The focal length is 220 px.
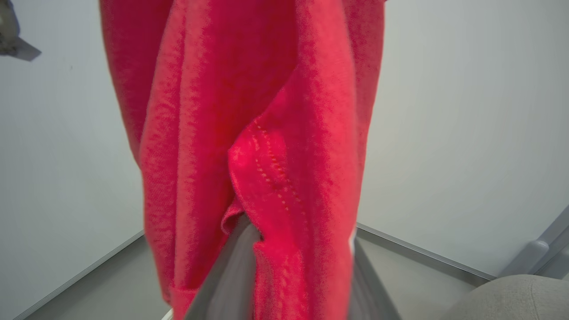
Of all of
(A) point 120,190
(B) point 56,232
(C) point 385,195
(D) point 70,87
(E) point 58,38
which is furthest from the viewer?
(C) point 385,195

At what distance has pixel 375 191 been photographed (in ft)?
2.09

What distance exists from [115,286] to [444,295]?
2.944 feet

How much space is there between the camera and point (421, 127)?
514mm

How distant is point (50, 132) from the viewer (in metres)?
0.39

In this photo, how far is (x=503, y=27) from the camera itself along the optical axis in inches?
14.78

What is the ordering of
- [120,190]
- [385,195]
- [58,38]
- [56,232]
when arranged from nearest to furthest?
[58,38] → [56,232] → [120,190] → [385,195]

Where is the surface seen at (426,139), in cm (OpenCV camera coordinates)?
(34.2, -4.8, 52.0)

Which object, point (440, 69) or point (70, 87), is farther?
point (440, 69)

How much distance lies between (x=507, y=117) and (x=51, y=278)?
1039 millimetres

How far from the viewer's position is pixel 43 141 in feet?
1.25

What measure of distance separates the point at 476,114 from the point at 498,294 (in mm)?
345

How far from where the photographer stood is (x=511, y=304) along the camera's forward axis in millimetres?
279

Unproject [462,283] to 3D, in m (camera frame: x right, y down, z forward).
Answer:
(0.531, 0.370, 0.625)

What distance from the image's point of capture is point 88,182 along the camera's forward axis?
18.44 inches

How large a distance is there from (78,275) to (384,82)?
87.4 cm

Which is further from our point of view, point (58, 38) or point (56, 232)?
point (56, 232)

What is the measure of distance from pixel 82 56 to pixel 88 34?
4.4 cm

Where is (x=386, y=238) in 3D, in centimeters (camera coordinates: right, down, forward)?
(32.3, 24.8, 68.3)

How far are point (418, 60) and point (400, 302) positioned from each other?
1.991 feet

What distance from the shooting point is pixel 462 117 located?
46.8 centimetres

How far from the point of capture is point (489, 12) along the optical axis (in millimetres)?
376

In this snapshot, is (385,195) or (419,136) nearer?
(419,136)
